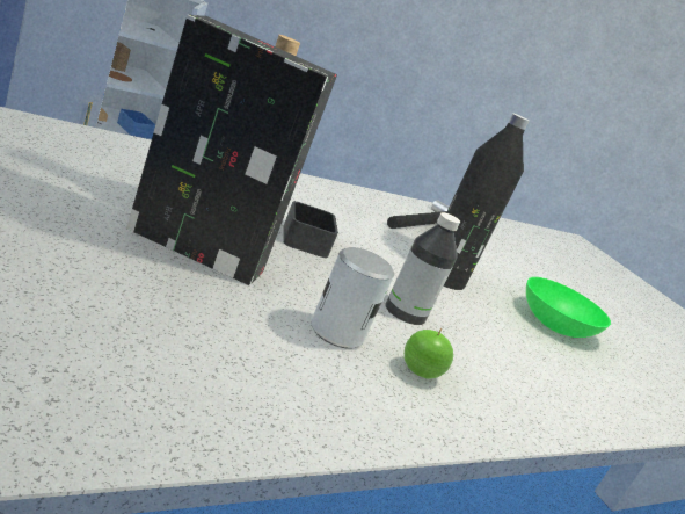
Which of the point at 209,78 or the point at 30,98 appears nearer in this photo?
the point at 209,78

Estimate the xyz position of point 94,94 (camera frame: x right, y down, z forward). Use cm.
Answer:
(-79.4, -52.0, 216.2)

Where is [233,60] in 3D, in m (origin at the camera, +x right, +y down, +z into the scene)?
(-0.130, -0.234, 0.797)

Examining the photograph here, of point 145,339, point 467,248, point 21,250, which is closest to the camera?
point 145,339

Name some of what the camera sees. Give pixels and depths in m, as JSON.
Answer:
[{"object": "can", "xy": [351, 297], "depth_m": 0.799}, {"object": "bowl", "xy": [567, 305], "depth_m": 1.236}, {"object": "bottle", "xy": [424, 272], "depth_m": 0.934}]

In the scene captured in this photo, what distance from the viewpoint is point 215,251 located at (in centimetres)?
88.1

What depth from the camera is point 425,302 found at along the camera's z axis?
0.954m

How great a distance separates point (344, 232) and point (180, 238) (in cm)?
38.4

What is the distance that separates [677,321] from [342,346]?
1.035 meters

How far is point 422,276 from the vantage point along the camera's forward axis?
93.7 cm

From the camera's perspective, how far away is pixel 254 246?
86.6 cm

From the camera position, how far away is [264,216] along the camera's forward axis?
2.788 feet

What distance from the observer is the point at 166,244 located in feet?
2.932

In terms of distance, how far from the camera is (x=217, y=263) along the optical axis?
886 mm

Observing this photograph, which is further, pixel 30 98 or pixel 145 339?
pixel 30 98

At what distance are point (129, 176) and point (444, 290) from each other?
0.548 meters

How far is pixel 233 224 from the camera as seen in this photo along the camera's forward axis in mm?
863

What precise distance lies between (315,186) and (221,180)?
54.6cm
